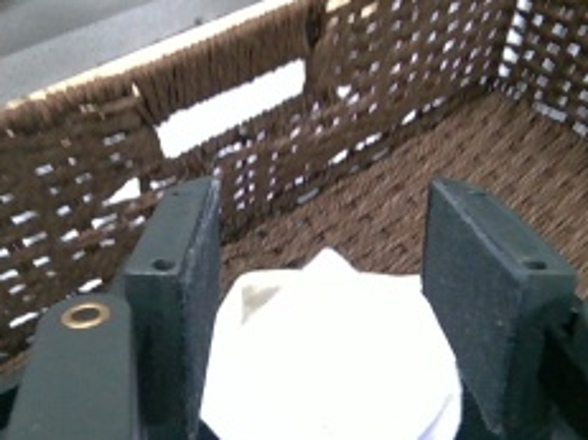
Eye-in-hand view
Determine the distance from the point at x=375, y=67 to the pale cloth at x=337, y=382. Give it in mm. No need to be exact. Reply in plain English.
~160 millimeters
